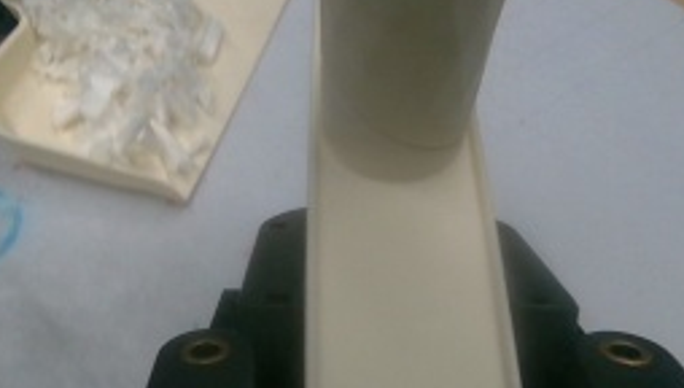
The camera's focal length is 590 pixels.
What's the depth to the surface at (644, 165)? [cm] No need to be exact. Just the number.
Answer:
28
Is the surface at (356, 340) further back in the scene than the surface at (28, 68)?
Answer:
No.
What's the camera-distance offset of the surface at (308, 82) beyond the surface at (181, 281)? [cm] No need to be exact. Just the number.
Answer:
7
